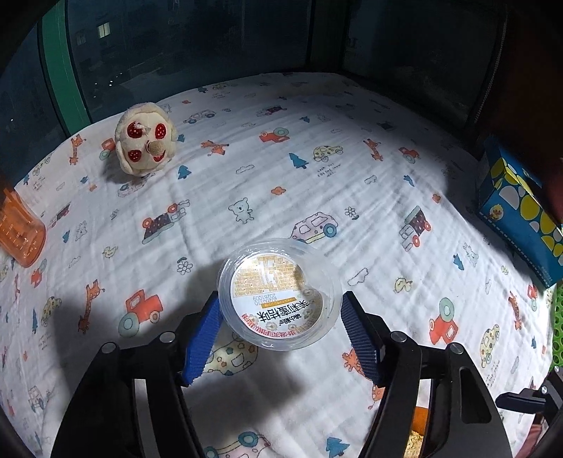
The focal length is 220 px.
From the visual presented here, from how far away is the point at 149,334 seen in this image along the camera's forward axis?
12.7 cm

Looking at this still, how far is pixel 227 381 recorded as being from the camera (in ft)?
0.376

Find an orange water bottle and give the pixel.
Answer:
(21,240)

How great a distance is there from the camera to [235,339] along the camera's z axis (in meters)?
0.131

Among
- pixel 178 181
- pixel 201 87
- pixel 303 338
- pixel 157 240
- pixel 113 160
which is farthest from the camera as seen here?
pixel 201 87

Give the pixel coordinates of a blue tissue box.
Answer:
(521, 211)

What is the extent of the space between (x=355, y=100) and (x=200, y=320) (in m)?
0.477

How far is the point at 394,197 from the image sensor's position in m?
0.208

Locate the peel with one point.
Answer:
(419, 426)

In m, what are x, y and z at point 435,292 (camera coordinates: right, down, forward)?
(0.135, 0.046, 0.149)

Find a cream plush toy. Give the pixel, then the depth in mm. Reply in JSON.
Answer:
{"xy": [146, 144], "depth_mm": 180}

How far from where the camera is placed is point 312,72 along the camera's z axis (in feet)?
1.406

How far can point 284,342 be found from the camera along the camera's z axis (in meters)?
0.108

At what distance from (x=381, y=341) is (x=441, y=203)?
0.732ft

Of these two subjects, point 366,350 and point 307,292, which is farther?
point 307,292

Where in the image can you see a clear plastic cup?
(278,296)

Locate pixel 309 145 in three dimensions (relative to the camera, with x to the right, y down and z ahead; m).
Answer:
(0.036, -0.119, 0.254)

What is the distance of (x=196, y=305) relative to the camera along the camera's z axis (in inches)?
5.60

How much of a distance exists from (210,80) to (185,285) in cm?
41.9

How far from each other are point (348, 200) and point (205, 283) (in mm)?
150

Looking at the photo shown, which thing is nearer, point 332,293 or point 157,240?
point 332,293

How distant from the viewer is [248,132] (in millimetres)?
270

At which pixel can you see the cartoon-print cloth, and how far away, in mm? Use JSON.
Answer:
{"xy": [246, 183], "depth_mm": 211}
